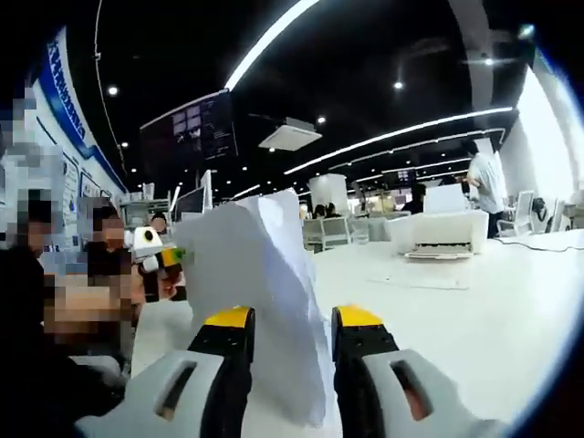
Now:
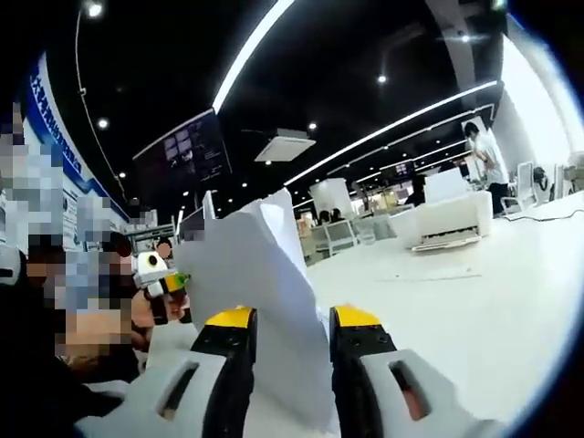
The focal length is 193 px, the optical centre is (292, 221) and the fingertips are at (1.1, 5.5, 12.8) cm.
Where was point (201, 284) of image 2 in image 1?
[201, 263]
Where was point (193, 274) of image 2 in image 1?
[194, 249]
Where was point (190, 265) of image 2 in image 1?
[190, 242]
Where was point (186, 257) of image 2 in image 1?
[187, 234]
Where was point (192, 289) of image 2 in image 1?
[188, 269]
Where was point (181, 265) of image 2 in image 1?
[179, 241]
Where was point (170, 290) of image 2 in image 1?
[165, 265]
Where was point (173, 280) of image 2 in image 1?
[170, 255]
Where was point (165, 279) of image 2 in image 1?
[162, 253]
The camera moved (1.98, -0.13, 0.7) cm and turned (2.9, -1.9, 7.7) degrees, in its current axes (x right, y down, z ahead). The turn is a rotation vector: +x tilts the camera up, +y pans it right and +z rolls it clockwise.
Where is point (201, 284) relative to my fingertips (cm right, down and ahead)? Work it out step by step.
Same point in image 1: (201, 263)
Lens distortion: too large to triangulate
Depth by eye ≈ 22.1 cm
Right of the camera ≈ -11.9 cm
Down from the camera ≈ 8.1 cm
From the fingertips = (right, down, depth) - fingertips = (-11.9, 8.1, 22.1) - (1.1, 5.5, 12.8) = (-13.0, 2.6, 9.3) cm
Between the fingers? no
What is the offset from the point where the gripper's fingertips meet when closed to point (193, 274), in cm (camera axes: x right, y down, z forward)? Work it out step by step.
Same point in image 1: (194, 249)
Lens distortion: too large to triangulate
Depth by eye ≈ 23.7 cm
Right of the camera ≈ -13.8 cm
Down from the camera ≈ 7.4 cm
From the fingertips = (right, down, depth) - fingertips = (-13.8, 7.4, 23.7) - (1.1, 5.5, 12.8) = (-14.9, 1.9, 10.9) cm
Between the fingers? no
